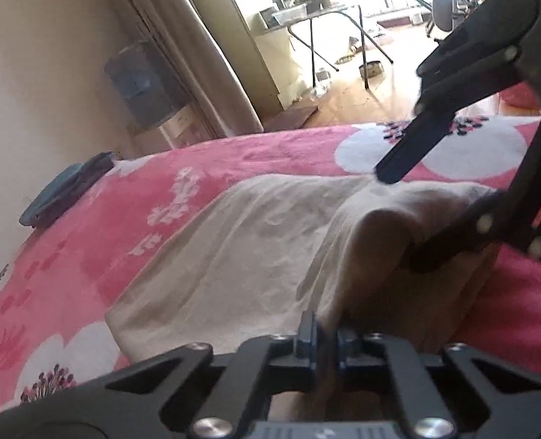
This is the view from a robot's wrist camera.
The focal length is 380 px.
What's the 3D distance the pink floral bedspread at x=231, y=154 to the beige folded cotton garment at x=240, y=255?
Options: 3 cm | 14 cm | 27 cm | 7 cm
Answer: 27 cm
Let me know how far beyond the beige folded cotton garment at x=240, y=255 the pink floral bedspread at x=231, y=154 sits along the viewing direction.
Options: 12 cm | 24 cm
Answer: 24 cm
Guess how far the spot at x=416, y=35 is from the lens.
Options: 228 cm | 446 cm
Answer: 228 cm
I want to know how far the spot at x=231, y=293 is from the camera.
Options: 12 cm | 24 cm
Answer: 24 cm
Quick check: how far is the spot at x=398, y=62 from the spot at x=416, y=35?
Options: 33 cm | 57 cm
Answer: 57 cm
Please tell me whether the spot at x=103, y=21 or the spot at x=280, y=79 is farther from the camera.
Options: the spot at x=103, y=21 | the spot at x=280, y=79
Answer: the spot at x=280, y=79
